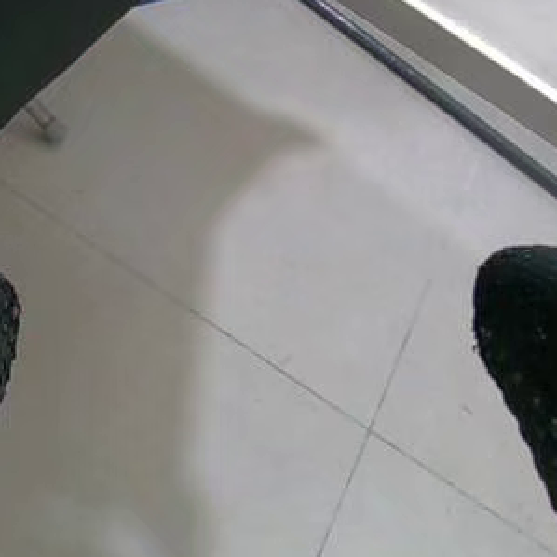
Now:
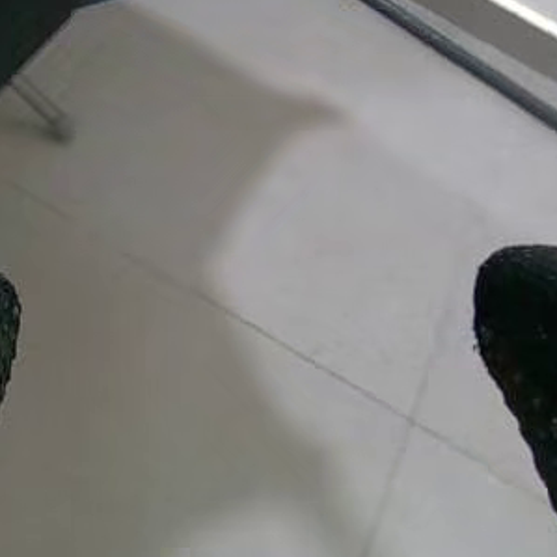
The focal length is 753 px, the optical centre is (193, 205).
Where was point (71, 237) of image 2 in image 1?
[57, 238]
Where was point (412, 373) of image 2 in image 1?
[373, 386]
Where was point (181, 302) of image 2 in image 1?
[159, 306]
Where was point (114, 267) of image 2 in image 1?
[96, 269]
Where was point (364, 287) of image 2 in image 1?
[332, 302]
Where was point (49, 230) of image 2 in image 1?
[36, 229]
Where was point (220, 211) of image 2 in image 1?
[200, 222]
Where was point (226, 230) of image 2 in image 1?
[204, 240]
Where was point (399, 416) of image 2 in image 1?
[359, 425]
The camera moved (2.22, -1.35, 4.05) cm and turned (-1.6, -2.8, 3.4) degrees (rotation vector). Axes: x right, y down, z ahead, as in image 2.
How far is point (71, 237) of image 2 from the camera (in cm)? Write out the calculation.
In image 1: (57, 238)
Lens distortion: small
Without the rotation = (57, 238) rotated by (1.6, 2.8, -3.4) degrees = (96, 224)
Disparity in x = 96 - 71 = 25 px
Pixels from centre = 96 - 193 = -97 px
Depth = (focal length · move right - pixels from centre · move ahead) / disparity = (753 · 2.22 - (-97) · 4.05) / 25 = (1671.66 - (-392.85)) / 25 = 2064.51 / 25 = 82.6 cm
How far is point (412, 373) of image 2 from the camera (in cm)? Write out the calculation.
In image 1: (373, 386)
Lens distortion: small
Without the rotation = (373, 386) rotated by (1.6, 2.8, -3.4) degrees = (421, 354)
Disparity in y = 354 - 373 = -19 px
Pixels from centre = 354 - 205 = 149 px
Depth = (focal length · move down - pixels from centre · move ahead) / disparity = (753 · (-1.35) - 149 · 4.05) / (-19) = (-1016.55 - 603.45) / (-19) = -1620 / (-19) = 85.3 cm
